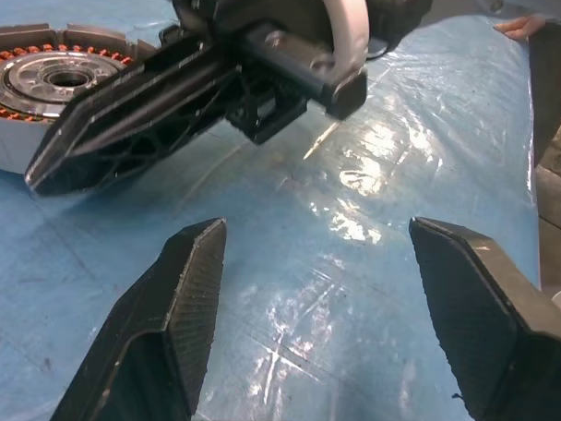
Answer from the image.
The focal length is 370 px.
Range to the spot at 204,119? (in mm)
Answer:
124 millimeters
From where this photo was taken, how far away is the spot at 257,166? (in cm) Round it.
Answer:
18 centimeters
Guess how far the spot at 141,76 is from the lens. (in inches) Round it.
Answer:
5 inches
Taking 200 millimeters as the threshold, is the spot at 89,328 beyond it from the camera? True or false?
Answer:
false
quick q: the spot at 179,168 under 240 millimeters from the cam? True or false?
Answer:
true
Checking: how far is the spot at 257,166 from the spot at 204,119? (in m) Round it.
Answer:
0.06 meters
